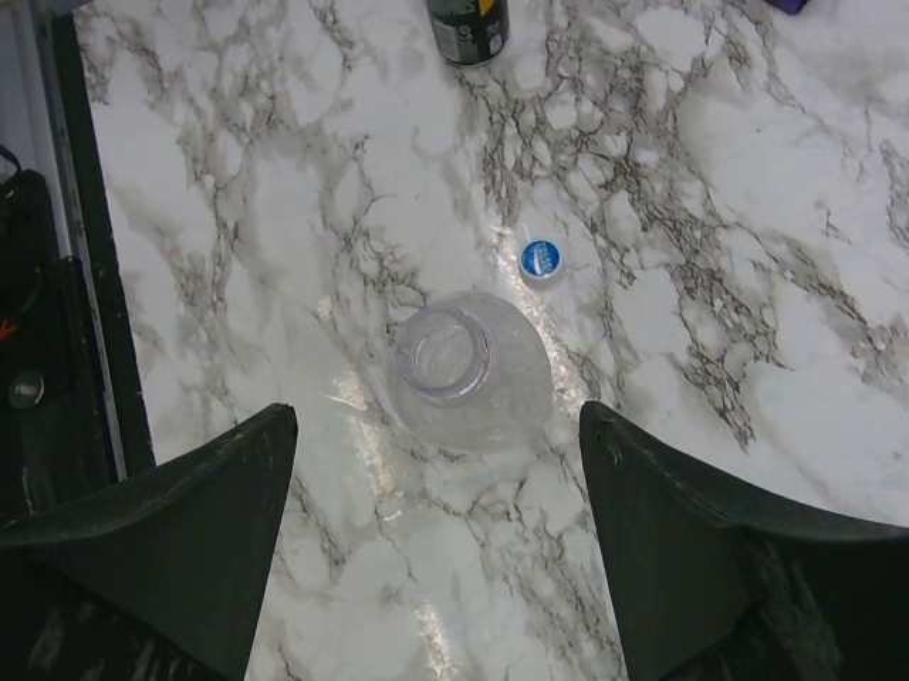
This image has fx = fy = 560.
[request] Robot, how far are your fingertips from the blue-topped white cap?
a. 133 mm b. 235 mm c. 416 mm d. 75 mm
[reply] b. 235 mm
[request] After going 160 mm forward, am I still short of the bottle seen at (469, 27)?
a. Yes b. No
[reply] a. Yes
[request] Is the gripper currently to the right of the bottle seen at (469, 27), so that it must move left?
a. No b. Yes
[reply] a. No
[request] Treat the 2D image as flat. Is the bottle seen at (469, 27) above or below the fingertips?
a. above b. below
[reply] a. above
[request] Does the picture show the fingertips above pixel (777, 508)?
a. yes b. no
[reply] a. yes
